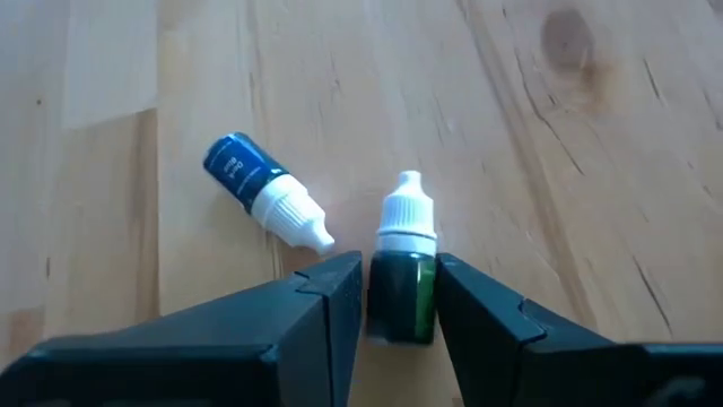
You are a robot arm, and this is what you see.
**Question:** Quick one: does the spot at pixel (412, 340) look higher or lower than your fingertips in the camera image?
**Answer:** lower

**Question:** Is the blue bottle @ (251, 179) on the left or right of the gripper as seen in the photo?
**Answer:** left

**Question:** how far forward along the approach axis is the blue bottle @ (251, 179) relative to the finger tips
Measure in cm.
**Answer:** approx. 0.9 centimeters

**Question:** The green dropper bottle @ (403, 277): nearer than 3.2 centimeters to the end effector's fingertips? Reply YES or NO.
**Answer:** YES

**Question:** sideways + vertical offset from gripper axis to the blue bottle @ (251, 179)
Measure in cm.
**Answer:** left by 4.5 centimeters; up by 2.5 centimeters

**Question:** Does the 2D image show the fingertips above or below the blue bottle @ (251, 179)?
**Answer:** below

